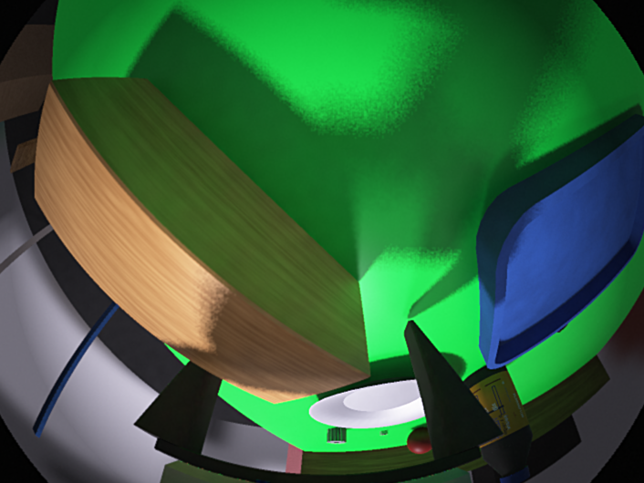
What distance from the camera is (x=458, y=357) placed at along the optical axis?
0.159m

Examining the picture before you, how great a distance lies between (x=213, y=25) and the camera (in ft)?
0.180

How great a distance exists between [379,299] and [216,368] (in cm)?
9.0

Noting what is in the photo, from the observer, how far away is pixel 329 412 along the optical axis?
196mm

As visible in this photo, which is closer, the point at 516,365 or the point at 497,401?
the point at 497,401

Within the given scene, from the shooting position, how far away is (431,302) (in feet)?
0.401

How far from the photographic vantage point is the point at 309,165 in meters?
0.087

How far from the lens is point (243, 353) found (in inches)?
2.50

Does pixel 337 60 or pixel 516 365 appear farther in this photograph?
pixel 516 365

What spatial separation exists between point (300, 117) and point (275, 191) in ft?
0.108

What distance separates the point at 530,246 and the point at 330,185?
0.416 ft

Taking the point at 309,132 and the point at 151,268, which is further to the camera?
the point at 309,132

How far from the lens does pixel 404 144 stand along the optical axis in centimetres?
8.0

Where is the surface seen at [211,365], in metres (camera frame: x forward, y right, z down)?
(0.072, -0.043, 0.049)

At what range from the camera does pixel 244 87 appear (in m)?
0.071

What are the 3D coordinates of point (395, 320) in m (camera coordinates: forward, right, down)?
(0.131, 0.046, 0.049)

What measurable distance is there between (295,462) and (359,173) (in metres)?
2.703
